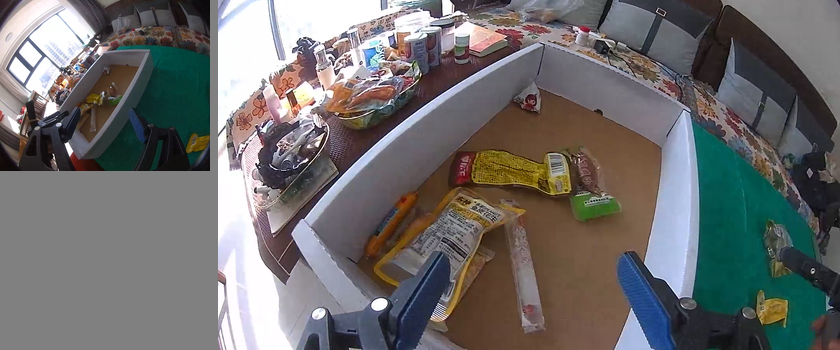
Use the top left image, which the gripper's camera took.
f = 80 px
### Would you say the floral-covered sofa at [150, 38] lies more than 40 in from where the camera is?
No.

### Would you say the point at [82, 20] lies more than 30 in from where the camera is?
Yes.

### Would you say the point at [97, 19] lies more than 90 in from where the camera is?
No.

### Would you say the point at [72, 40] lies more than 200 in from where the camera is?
No.

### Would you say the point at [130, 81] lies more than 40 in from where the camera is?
No.

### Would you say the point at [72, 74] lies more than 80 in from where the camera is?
No.

